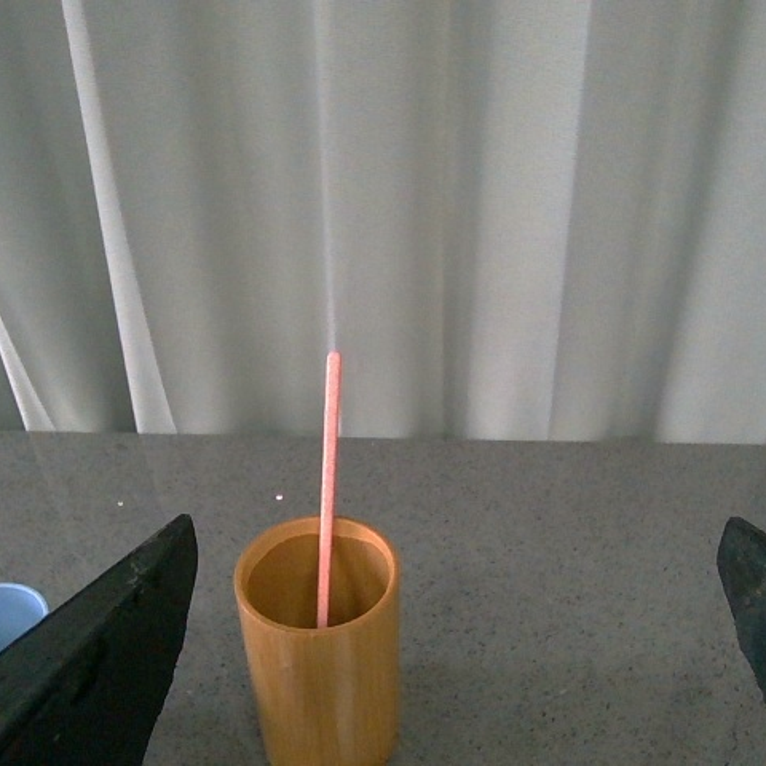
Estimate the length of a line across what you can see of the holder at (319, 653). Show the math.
True span ≈ 7.5 cm
Opposite edges: (243, 641), (398, 641)
Span in the image = 398 - 243 = 155 px
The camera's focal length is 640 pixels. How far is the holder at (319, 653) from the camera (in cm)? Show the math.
Depth = focal length * true span / span in the image = 640 * 7.5 / 155 = 31.0 cm
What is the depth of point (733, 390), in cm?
60.3
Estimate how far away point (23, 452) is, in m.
0.63
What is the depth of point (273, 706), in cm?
31.4
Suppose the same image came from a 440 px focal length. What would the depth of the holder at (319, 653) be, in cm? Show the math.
Depth = focal length * true span / span in the image = 440 * 7.5 / 155 = 21.3 cm
